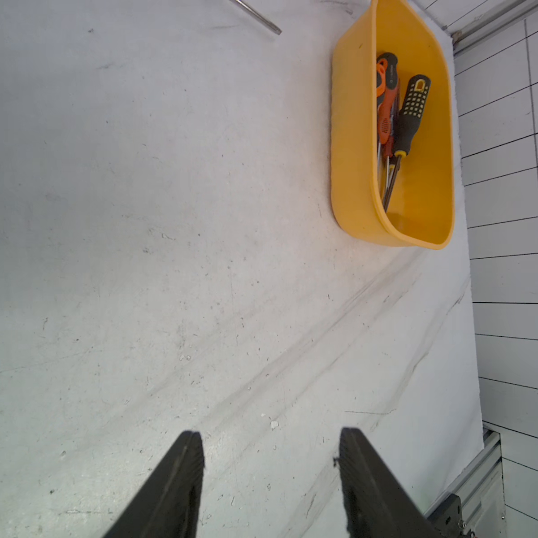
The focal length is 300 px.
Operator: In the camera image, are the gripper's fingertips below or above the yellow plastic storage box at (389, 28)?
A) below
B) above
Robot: A
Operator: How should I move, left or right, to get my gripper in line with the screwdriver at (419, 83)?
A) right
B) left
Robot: A
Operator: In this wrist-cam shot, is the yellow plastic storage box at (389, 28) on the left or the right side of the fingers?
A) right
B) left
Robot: A
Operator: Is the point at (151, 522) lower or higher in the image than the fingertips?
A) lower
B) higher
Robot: A
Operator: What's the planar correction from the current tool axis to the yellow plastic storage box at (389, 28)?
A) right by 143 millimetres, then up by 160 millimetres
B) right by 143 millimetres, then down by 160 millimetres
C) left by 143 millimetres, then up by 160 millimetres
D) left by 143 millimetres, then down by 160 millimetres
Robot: A
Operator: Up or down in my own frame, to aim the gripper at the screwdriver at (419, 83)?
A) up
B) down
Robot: A
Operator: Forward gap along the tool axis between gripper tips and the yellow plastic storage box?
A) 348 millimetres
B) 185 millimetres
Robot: A
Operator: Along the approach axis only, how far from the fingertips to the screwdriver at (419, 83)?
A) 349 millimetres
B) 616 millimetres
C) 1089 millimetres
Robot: A
